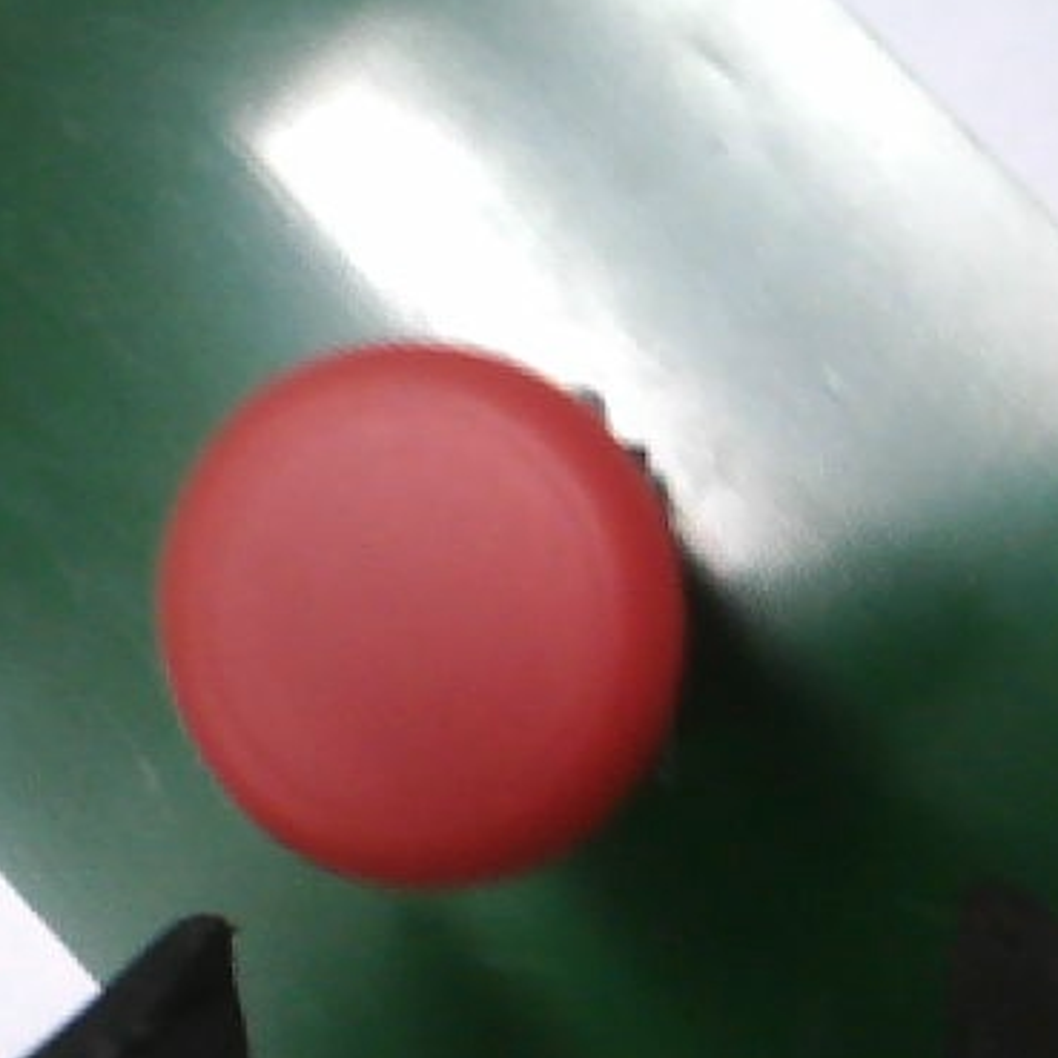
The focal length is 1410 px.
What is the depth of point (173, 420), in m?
0.18
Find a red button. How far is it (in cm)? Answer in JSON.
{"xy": [422, 603], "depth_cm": 10.5}
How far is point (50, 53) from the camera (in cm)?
18.1
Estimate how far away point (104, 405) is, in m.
0.18
